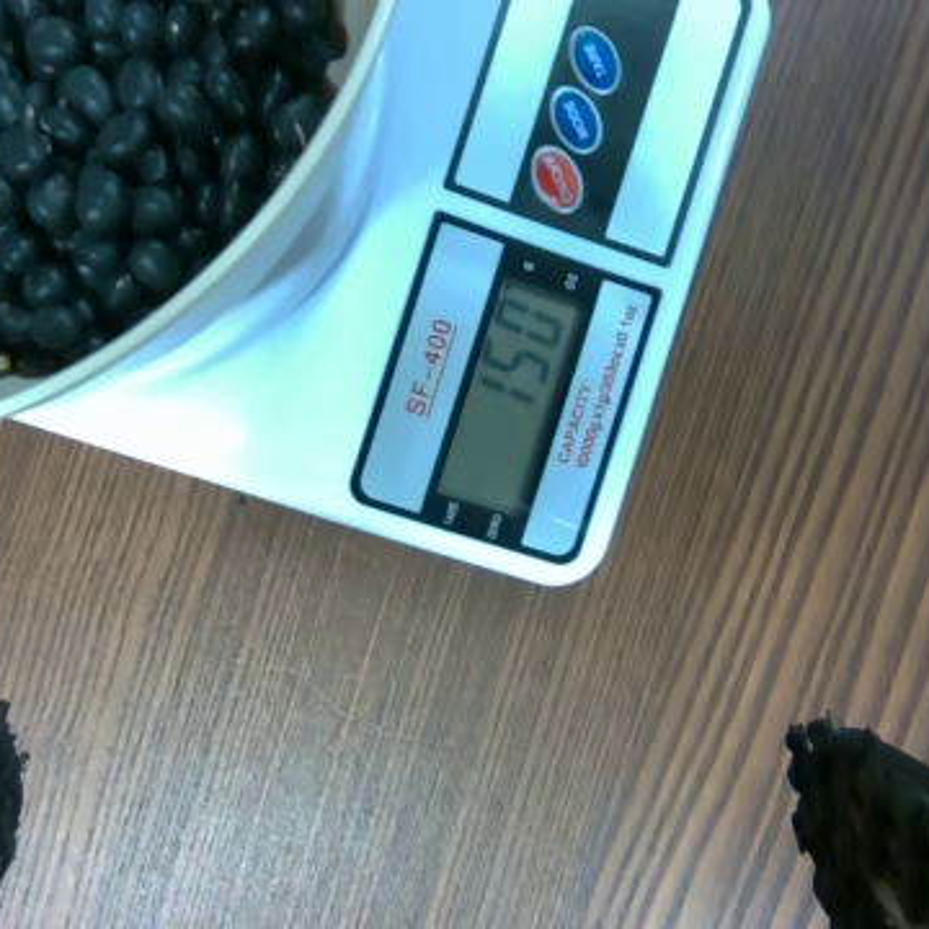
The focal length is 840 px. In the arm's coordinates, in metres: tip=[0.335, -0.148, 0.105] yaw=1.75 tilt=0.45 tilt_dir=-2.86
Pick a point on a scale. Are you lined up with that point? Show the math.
Scale: at (411, 398)
Going straight down, the gripper lands at: (445, 599)
Gap right in the picture ≈ -0.008 m
Gap up in the picture ≈ 0.049 m
Picture right, in the arm's axes = (cos(yaw), sin(yaw)) = (cos(1.75), sin(1.75)) = (-0.178, 0.984)
Picture up, in the arm's axes = (-sin(yaw), cos(yaw)) = (-0.984, -0.178)
Move = gap right · picture right + gap up · picture up = -0.008 · (-0.178, 0.984) + 0.049 · (-0.984, -0.178) = (-0.047, -0.017) m
Target = tip + move = (0.335, -0.148) + (-0.047, -0.017) = (0.288, -0.165) m
Length of the move = √((-0.047)² + (-0.017)²) = 0.050 m
Lined up (within 0.02 m)? 0.050 ≥ 0.02, so no
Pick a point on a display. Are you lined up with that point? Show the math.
Display: at (509, 411)
Going straight down, the gripper lands at: (445, 599)
Gap right in the picture ≈ 0.014 m
Gap up in the picture ≈ 0.046 m
Picture right, in the arm's axes = (cos(yaw), sin(yaw)) = (cos(1.75), sin(1.75)) = (-0.178, 0.984)
Picture up, in the arm's axes = (-sin(yaw), cos(yaw)) = (-0.984, -0.178)
Move = gap right · picture right + gap up · picture up = 0.014 · (-0.178, 0.984) + 0.046 · (-0.984, -0.178) = (-0.048, 0.006) m
Target = tip + move = (0.335, -0.148) + (-0.048, 0.006) = (0.287, -0.142) m
Length of the move = √((-0.048)² + 0.006²) = 0.048 m
Lined up (within 0.02 m)? 0.048 ≥ 0.02, so no
